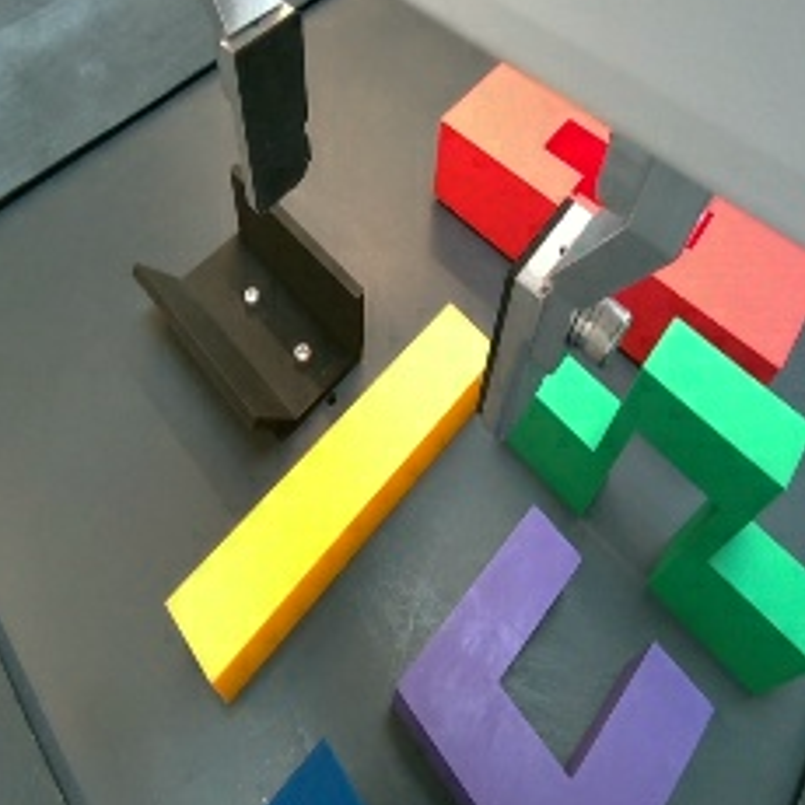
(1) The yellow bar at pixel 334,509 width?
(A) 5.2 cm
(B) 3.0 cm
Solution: A
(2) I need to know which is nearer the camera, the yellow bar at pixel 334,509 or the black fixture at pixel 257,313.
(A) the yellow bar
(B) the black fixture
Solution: A
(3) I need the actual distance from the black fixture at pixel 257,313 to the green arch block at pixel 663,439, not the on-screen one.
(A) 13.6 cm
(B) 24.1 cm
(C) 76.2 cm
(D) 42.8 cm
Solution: B
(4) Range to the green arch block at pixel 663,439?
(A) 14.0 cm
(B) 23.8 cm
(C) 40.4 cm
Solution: B
